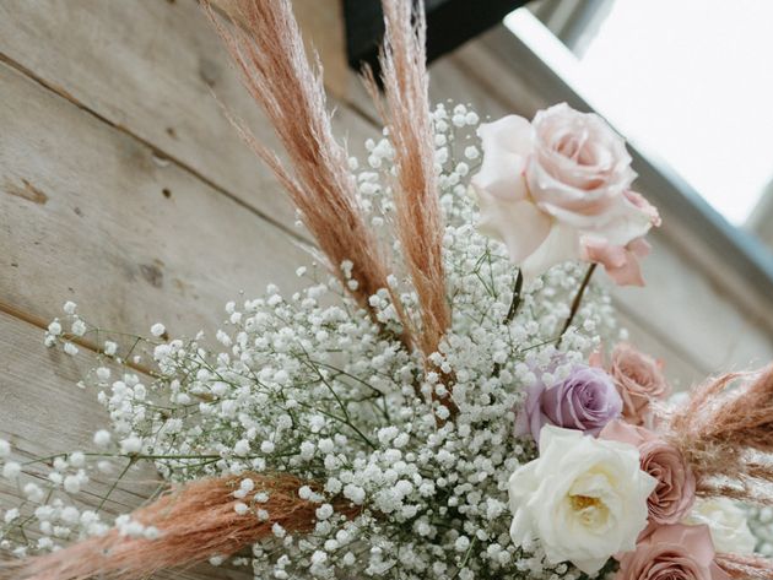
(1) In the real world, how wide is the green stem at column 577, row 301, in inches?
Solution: 0.2 in
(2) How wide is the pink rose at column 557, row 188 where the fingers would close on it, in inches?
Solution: 3.4 in
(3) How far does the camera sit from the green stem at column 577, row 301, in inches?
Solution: 33.9 in
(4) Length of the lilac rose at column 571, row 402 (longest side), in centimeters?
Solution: 5.4 cm
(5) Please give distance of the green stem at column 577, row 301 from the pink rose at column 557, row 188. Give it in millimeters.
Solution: 100 mm
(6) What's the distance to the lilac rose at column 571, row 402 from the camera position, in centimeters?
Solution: 80.9 cm
